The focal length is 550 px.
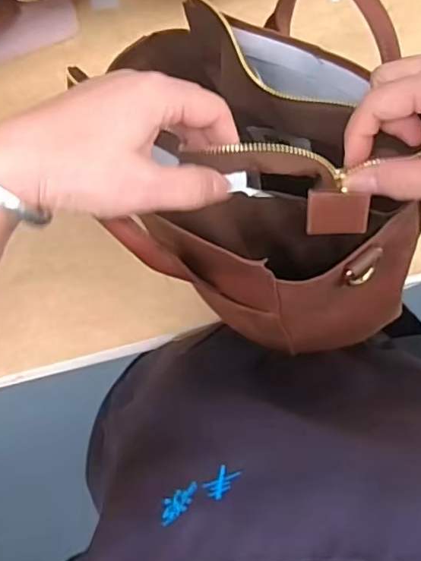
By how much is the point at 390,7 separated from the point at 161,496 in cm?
53.8

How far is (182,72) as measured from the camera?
430mm

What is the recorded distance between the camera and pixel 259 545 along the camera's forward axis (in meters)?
0.222

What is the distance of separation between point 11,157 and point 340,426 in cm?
18.6

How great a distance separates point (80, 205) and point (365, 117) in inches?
5.99

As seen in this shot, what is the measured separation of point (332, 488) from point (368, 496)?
1.4 cm

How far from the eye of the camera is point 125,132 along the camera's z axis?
0.786 ft

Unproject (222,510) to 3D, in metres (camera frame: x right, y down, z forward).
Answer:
(0.005, 0.088, 0.241)

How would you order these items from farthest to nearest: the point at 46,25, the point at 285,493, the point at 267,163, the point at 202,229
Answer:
the point at 46,25, the point at 202,229, the point at 267,163, the point at 285,493

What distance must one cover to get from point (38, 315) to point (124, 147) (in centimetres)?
38.8

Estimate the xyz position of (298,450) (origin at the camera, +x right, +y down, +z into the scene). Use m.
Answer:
(0.038, 0.069, 0.254)

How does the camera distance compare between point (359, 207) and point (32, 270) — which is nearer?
point (359, 207)

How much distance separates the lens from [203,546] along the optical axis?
232mm

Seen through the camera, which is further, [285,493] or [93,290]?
[93,290]

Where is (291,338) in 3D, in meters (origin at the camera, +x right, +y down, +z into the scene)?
(0.055, 0.035, 0.385)

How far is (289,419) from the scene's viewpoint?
10.96 inches

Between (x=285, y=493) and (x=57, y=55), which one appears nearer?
(x=285, y=493)

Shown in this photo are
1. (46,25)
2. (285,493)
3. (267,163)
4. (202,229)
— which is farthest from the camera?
(46,25)

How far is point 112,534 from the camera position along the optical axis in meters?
0.267

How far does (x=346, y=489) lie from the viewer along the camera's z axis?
0.233 meters

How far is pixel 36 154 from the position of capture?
8.98 inches

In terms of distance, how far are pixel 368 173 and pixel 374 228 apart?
0.047 m

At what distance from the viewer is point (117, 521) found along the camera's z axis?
0.899 ft
